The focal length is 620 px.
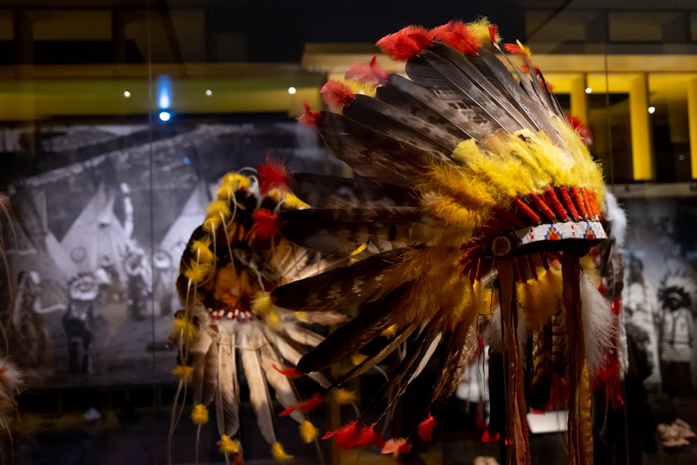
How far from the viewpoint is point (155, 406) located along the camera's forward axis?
2.26m

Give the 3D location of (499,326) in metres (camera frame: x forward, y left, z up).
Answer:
(1.50, -0.36, -0.23)

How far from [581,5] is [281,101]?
112cm

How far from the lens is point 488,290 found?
1551 mm

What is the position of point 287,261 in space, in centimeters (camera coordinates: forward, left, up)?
(210, 21, -10)

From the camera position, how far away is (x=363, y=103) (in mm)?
1317

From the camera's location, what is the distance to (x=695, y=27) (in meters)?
2.24

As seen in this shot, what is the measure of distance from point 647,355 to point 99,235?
211cm

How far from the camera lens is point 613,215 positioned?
2178 mm

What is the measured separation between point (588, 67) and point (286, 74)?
110 cm

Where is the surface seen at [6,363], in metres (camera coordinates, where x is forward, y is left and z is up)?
(1.99, 1.09, -0.42)

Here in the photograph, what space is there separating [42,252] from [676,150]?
2336 millimetres

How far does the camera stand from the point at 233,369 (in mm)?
2088

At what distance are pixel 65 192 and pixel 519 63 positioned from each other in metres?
1.63

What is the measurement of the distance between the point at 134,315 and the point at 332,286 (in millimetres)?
1233

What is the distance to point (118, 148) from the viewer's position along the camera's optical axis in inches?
90.3

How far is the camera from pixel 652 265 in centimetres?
239

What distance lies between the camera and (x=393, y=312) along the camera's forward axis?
4.37 ft
